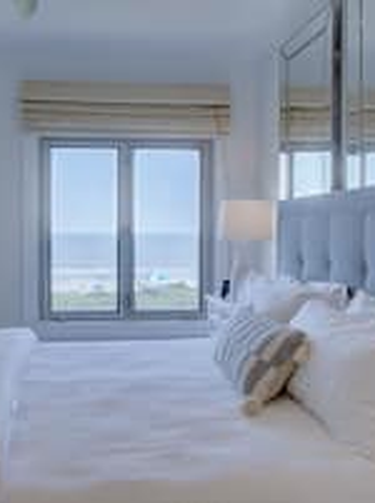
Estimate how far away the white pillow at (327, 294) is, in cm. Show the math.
Endpoints: (304, 283), (352, 299)
True size ≈ 20.3 cm
Size in pixels = √((352 - 304)² + (299 - 283)²) = 51 px
Focal length ≈ 720 px
Depth = focal length · true size / size in pixels = 720 · 20.3 / 51 = 286.6 cm
